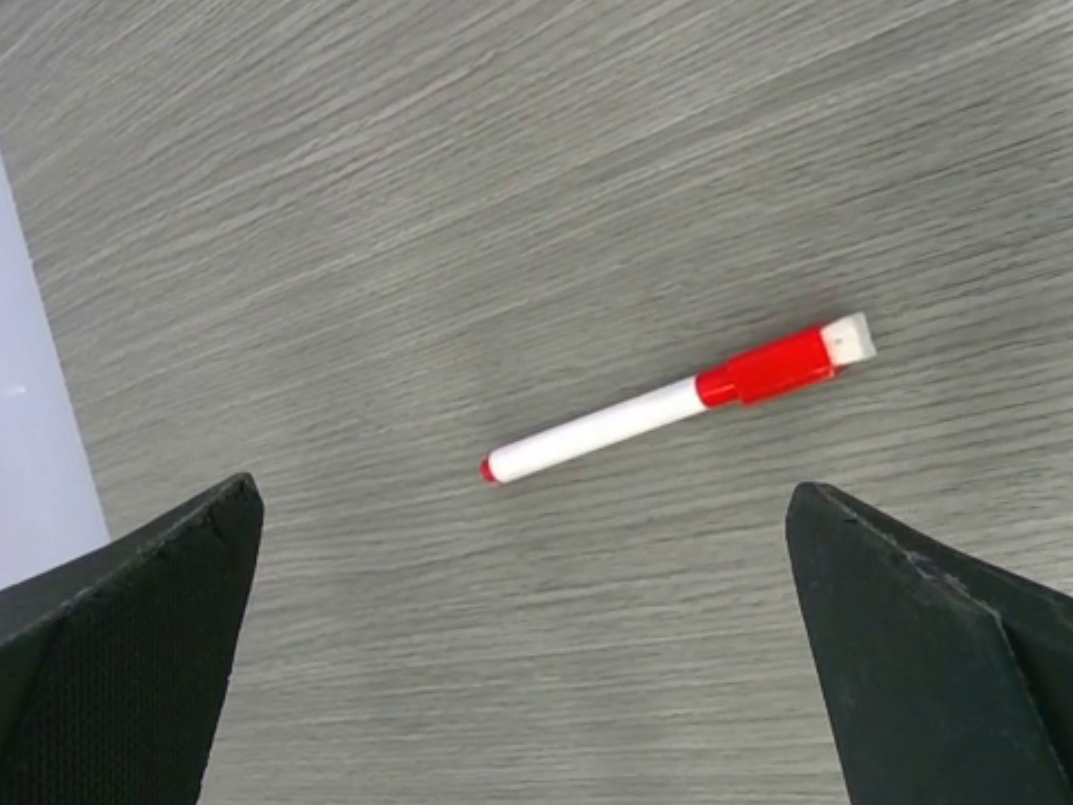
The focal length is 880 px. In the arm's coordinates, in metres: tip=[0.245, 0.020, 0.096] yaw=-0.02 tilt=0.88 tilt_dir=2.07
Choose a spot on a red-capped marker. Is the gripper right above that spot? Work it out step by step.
Red-capped marker: at (806, 357)
Spot straight below the gripper: (697, 420)
Error right in the image ≈ 0.028 m
Error up in the image ≈ 0.018 m
Image right, in the arm's axes = (cos(yaw), sin(yaw)) = (cos(-0.02), sin(-0.02)) = (1.000, -0.020)
Image up, in the arm's axes = (-sin(yaw), cos(yaw)) = (0.020, 1.000)
Move = error right × image right + error up × image up = 0.028 × (1.000, -0.020) + 0.018 × (0.020, 1.000) = (0.028, 0.017) m
Target = tip + move = (0.245, 0.020) + (0.028, 0.017) = (0.273, 0.037) m
Distance to move = √(0.028² + 0.017²) = 0.033 m
Lined up (within 0.02 m)? 0.033 ≥ 0.02, so no
